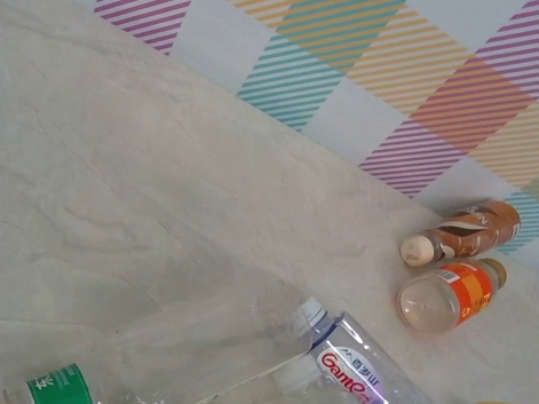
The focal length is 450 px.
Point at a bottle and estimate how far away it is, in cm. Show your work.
Pixel: (438, 299)
Endpoints: (442, 266), (464, 319)
Size in the image = sqrt((464 - 442)^2 + (319 - 266)^2) = 57 px
Real size ≈ 5.6 cm
Distance from the camera = focal length * real size / size in the image = 450 * 5.6 / 57 = 44.2 cm
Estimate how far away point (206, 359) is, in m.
0.335
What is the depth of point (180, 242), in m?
0.374
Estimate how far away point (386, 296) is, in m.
0.457
